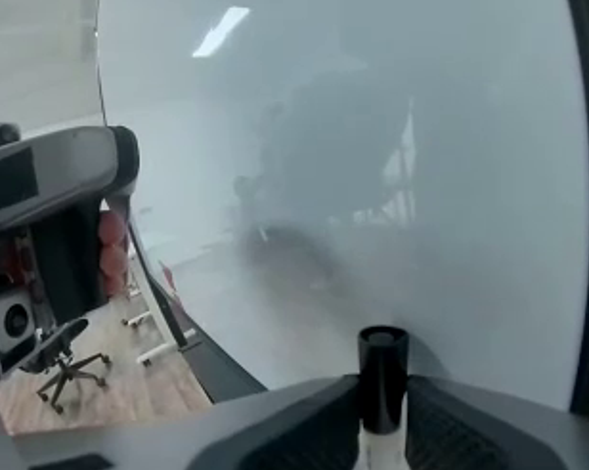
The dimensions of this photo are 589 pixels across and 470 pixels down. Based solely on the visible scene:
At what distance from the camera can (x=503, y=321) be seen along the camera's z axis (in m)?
0.074

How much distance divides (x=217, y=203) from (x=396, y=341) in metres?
0.183

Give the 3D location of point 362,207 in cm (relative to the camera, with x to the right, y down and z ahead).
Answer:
(2.6, -1.1, 11.1)

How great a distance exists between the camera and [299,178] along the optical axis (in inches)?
5.49

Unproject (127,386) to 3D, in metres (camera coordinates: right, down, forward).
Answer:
(-1.331, 1.124, 2.050)

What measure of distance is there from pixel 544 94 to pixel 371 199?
0.222 feet

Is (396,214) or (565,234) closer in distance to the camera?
(565,234)

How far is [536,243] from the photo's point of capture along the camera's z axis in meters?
0.060

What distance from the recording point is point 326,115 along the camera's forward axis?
0.370 feet

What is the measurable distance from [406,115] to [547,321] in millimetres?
80

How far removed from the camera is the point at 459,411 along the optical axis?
0.068m

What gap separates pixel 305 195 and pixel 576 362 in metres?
0.128

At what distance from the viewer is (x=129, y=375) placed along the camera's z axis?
218.9cm

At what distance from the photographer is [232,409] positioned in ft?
0.263

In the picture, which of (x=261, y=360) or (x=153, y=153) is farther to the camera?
(x=153, y=153)

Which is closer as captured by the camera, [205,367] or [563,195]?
[563,195]

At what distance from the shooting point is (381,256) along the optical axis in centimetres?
11.0

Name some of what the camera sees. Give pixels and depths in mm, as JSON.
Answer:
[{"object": "whiteboard", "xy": [343, 75], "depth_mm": 100}]
